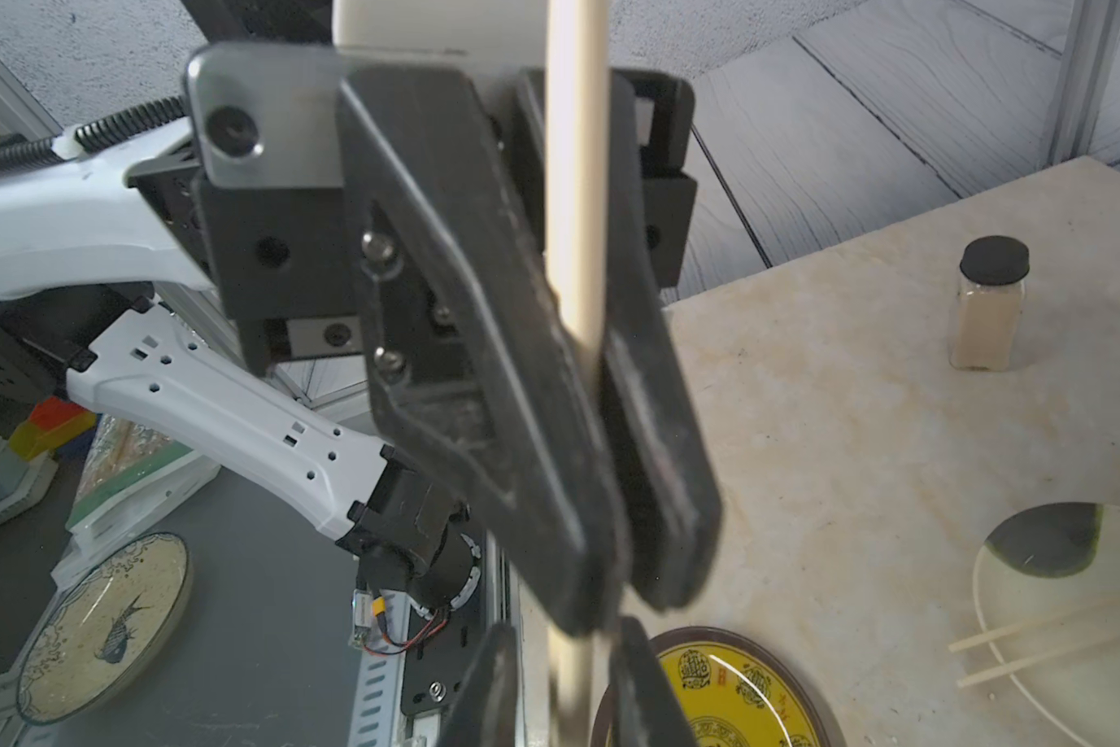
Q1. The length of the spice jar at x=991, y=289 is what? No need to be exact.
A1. 106 mm

